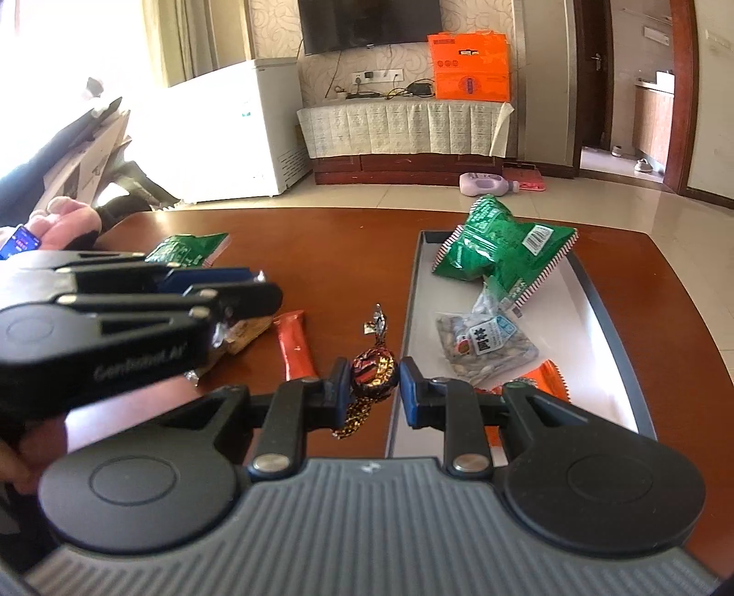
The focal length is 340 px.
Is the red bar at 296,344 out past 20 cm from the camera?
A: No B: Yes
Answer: B
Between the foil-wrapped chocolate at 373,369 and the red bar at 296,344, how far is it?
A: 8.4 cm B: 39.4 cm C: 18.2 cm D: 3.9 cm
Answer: C
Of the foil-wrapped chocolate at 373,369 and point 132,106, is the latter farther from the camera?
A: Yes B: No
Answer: A
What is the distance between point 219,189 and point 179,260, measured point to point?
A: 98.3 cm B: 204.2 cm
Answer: B
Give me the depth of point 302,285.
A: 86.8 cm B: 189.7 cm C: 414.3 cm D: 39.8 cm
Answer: D
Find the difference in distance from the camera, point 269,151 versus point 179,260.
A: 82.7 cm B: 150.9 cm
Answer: B
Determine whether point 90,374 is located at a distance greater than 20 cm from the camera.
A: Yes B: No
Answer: B
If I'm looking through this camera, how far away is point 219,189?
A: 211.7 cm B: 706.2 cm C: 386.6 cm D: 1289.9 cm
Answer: A
